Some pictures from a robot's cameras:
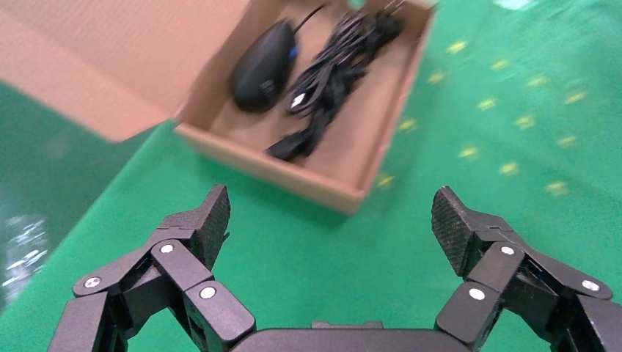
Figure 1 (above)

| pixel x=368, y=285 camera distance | 28 centimeters |
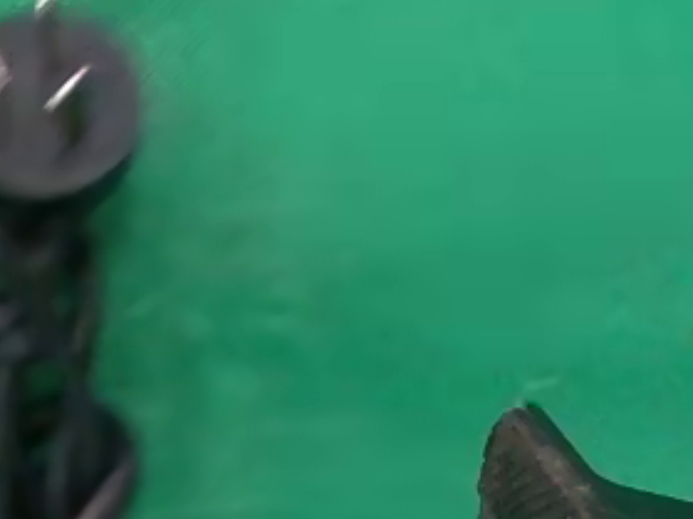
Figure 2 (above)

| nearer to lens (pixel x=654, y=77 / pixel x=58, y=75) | Pixel x=58, y=75 |
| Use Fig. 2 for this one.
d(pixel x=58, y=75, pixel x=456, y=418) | 9 centimeters |
